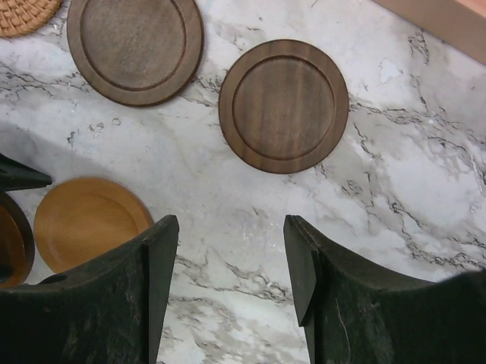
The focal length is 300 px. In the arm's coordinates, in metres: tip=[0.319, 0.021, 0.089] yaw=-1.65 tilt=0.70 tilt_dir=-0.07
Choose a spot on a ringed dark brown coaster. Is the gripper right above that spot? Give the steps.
Ringed dark brown coaster: at (284, 100)
Where the gripper would land: (234, 189)
Offset right in the image ≈ 0.035 m
Offset up in the image ≈ 0.064 m
Image right, in the arm's axes = (cos(yaw), sin(yaw)) = (cos(-1.65), sin(-1.65)) = (-0.079, -0.997)
Image up, in the arm's axes = (-sin(yaw), cos(yaw)) = (0.997, -0.079)
Move = offset right * image right + offset up * image up = 0.035 * (-0.079, -0.997) + 0.064 * (0.997, -0.079) = (0.061, -0.040) m
New position = tip + move = (0.319, 0.021) + (0.061, -0.040) = (0.380, -0.019) m
Distance to move = sqrt(0.061^2 + (-0.040)^2) = 0.073 m
Lined up (within 0.02 m)? 0.073 >= 0.02, so no
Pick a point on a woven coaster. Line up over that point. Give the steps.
Woven coaster: at (23, 17)
Where the gripper would land: (234, 189)
Offset right in the image ≈ -0.136 m
Offset up in the image ≈ 0.118 m
Image right, in the arm's axes = (cos(yaw), sin(yaw)) = (cos(-1.65), sin(-1.65)) = (-0.079, -0.997)
Image up, in the arm's axes = (-sin(yaw), cos(yaw)) = (0.997, -0.079)
Move = offset right * image right + offset up * image up = -0.136 * (-0.079, -0.997) + 0.118 * (0.997, -0.079) = (0.128, 0.126) m
New position = tip + move = (0.319, 0.021) + (0.128, 0.126) = (0.447, 0.147) m
Distance to move = sqrt(0.128^2 + 0.126^2) = 0.180 m
Already lined up (within 0.02 m)? 0.180 >= 0.02, so no
